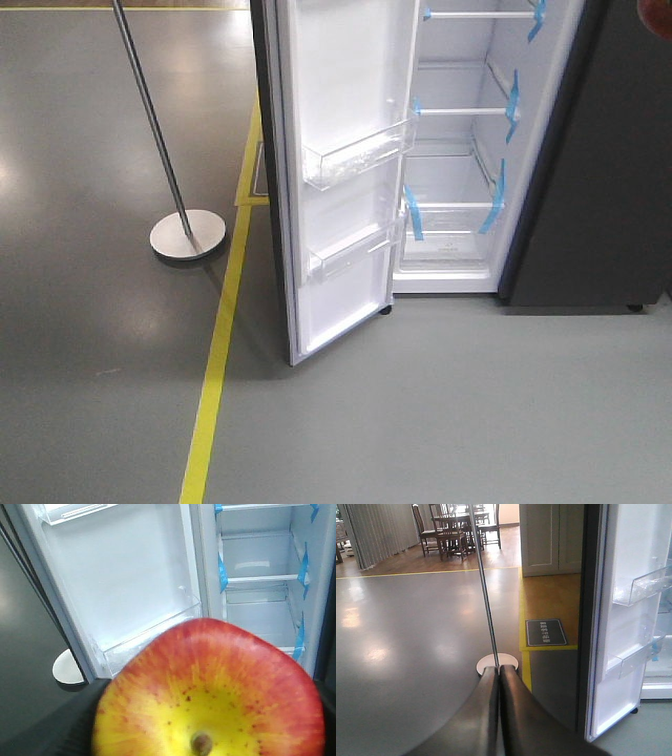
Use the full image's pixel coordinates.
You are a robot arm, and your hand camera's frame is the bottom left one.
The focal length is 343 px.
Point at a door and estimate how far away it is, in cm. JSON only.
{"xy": [121, 567], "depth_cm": 76.7}
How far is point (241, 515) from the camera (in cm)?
138.4
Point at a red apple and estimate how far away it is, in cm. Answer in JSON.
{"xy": [210, 713], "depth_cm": 9.4}
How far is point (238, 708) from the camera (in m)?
0.093
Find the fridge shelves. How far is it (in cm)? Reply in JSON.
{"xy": [259, 553], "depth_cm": 148.4}
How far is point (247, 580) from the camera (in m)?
1.178
